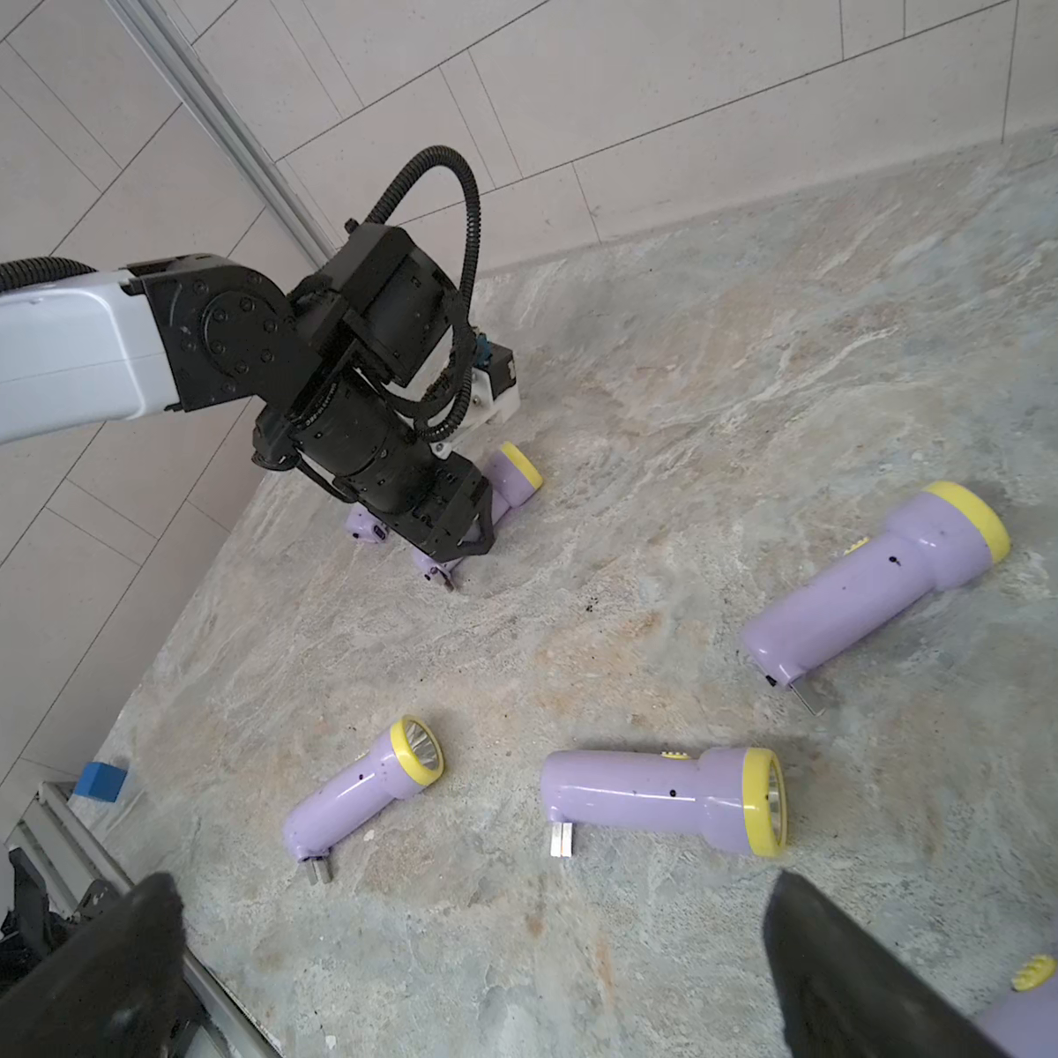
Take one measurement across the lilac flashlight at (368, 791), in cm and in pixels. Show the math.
Physical size ≈ 12.6 cm
Opposite edges: (296, 859), (431, 732)
Size in pixels = √((431 − 296)² + (859 − 732)²) = 185 px
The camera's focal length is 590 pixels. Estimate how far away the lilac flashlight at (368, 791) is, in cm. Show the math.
Depth = focal length × physical size ÷ size in pixels = 590 × 12.6 ÷ 185 = 40.2 cm
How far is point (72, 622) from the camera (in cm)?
71.1
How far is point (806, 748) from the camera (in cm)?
30.7
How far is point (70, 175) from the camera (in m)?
0.649
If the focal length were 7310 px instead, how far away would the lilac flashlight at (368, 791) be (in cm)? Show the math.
Depth = focal length × physical size ÷ size in pixels = 7310 × 12.6 ÷ 185 = 497.9 cm
